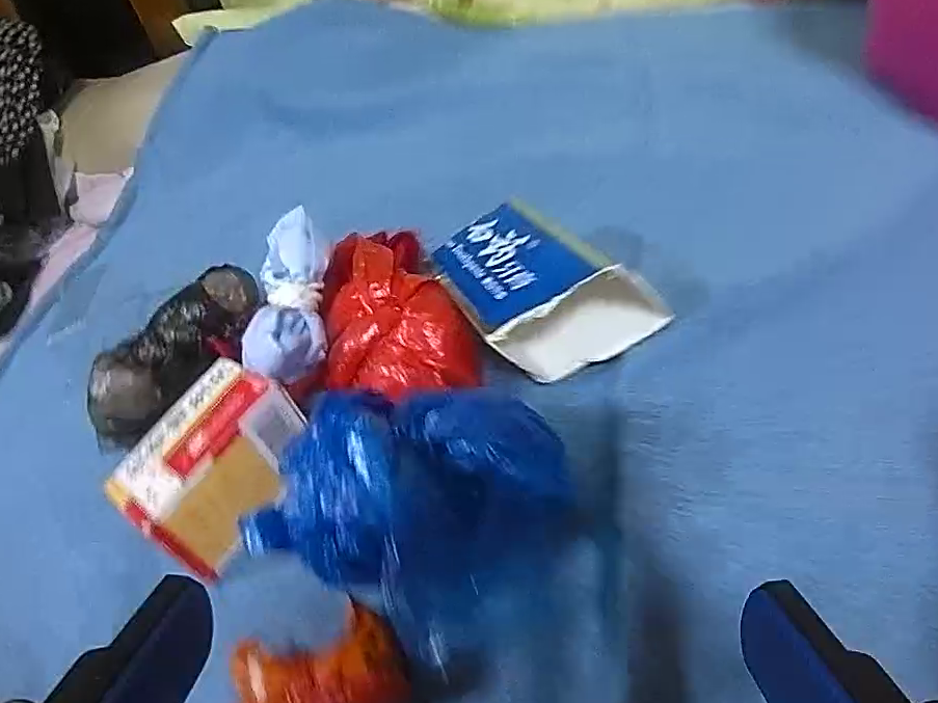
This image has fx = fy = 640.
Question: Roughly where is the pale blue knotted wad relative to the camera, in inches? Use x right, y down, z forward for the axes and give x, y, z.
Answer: [-2.9, -1.0, 9.7]

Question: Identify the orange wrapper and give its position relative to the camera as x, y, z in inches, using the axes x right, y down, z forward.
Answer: [-1.9, 3.6, 7.3]

